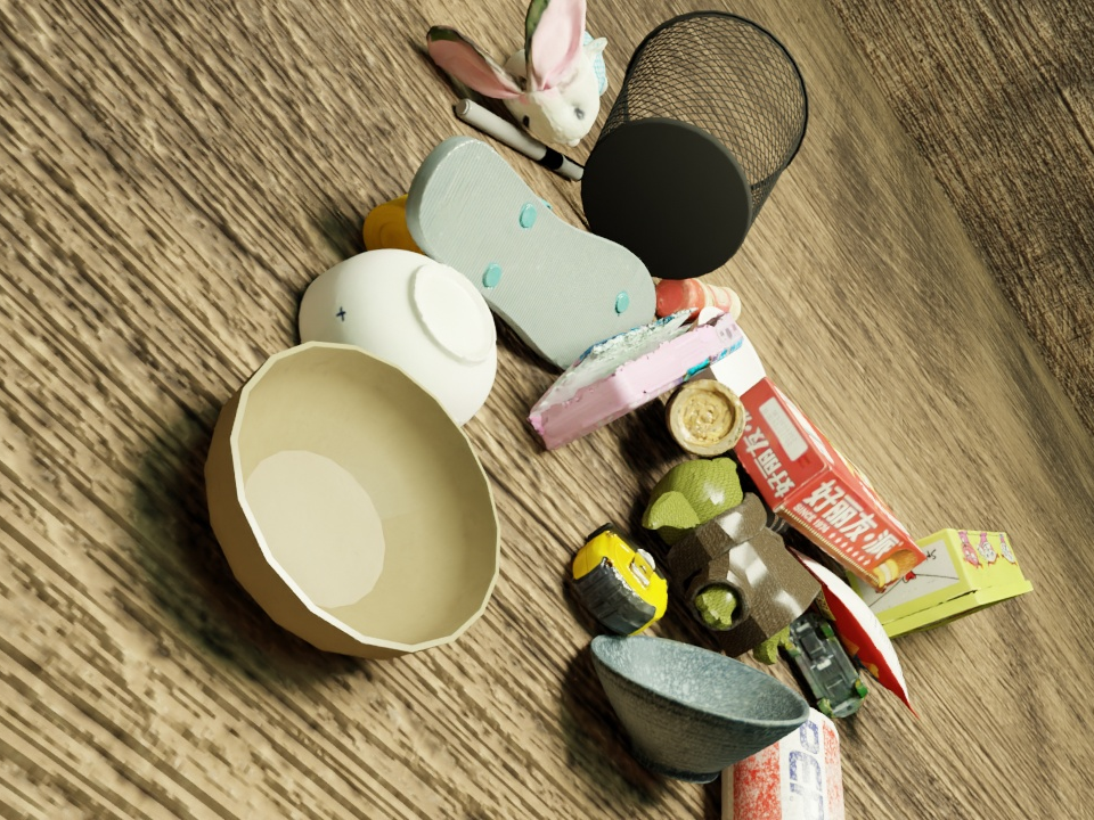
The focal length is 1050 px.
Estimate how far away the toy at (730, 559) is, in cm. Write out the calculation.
Edges: (667, 472), (785, 639)
Physical span ~ 14.7 cm
Span in pixels = sqrt((785 - 667)**2 + (639 - 472)**2) = 204 px
Distance from the camera = focal length * physical span / span in pixels = 1050 * 14.7 / 204 = 75.7 cm
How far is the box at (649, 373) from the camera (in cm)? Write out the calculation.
Edges: (533, 429), (741, 332)
Physical span ~ 16.7 cm
Span in pixels = sqrt((741 - 533)**2 + (429 - 332)**2) = 230 px
Distance from the camera = focal length * physical span / span in pixels = 1050 * 16.7 / 230 = 76.2 cm
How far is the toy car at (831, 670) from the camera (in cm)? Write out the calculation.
Edges: (797, 618), (852, 715)
Physical span ~ 9.0 cm
Span in pixels = sqrt((852 - 797)**2 + (715 - 618)**2) = 112 px
Distance from the camera = focal length * physical span / span in pixels = 1050 * 9.0 / 112 = 84.4 cm
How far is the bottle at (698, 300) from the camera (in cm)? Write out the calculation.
Edges: (656, 297), (740, 299)
Physical span ~ 7.7 cm
Span in pixels = sqrt((740 - 656)**2 + (299 - 297)**2) = 84 px
Distance from the camera = focal length * physical span / span in pixels = 1050 * 7.7 / 84 = 96.2 cm
